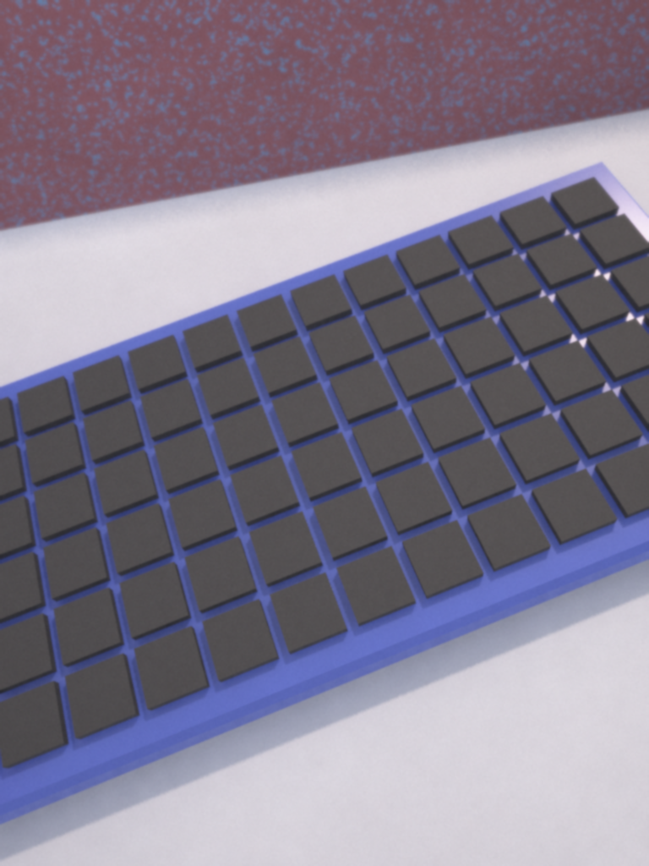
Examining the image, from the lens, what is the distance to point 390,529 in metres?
0.199

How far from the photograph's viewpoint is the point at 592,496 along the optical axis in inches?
7.59

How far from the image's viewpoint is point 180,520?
8.09 inches

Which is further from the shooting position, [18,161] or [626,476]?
[18,161]

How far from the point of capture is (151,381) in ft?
0.755

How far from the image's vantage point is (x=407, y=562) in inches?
7.63

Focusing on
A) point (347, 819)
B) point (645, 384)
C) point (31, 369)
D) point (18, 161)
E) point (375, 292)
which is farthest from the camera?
point (18, 161)

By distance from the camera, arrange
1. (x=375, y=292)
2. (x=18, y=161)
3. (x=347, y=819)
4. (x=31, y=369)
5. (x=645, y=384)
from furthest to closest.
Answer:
(x=18, y=161)
(x=31, y=369)
(x=375, y=292)
(x=645, y=384)
(x=347, y=819)

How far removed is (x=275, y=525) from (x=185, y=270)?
0.120m

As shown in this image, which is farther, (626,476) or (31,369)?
(31,369)

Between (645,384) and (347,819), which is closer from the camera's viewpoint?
(347,819)

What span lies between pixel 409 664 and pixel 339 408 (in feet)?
0.250

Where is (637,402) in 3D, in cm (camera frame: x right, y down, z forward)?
(8.8, -0.9, 20.4)

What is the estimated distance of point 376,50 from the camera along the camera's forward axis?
0.375 m

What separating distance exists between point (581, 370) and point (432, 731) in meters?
0.109

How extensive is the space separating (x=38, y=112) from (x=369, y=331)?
0.264m

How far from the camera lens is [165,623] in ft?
0.629

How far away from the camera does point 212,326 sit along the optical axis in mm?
237

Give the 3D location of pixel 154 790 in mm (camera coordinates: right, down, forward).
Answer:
(-44, 93, 188)

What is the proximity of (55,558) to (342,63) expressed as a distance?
0.986 ft

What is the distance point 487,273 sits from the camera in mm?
233

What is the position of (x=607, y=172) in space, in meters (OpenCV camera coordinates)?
(0.098, -0.090, 0.251)

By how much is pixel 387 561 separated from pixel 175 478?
67mm
